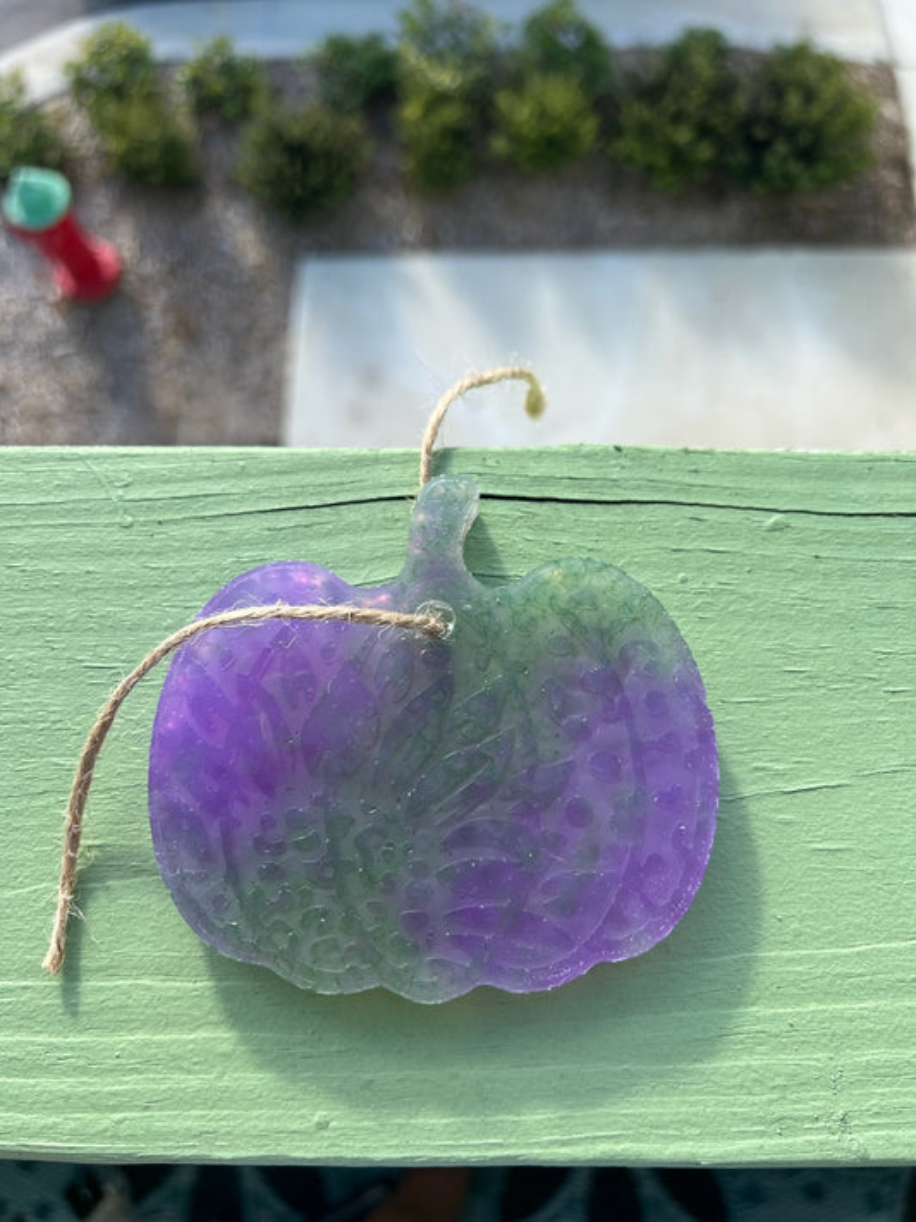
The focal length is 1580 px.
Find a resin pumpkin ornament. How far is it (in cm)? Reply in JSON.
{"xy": [433, 772], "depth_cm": 21.1}
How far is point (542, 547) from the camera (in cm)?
22.6
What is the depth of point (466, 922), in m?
0.21
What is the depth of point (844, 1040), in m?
0.21
